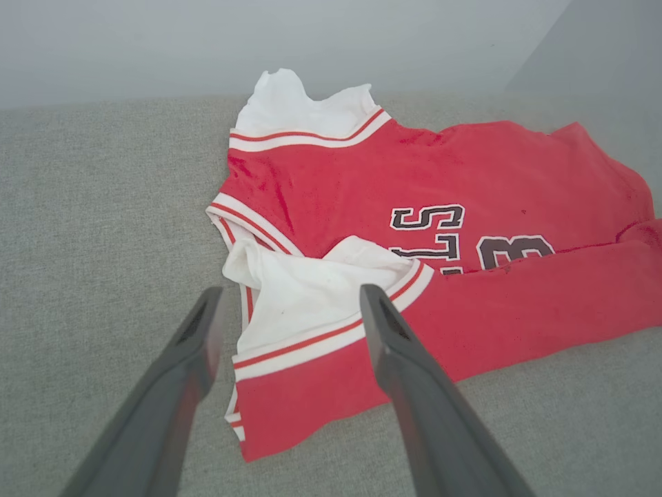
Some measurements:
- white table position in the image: No white table in this image
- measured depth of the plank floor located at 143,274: Not in this picture
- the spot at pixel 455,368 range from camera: 253 mm
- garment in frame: Yes
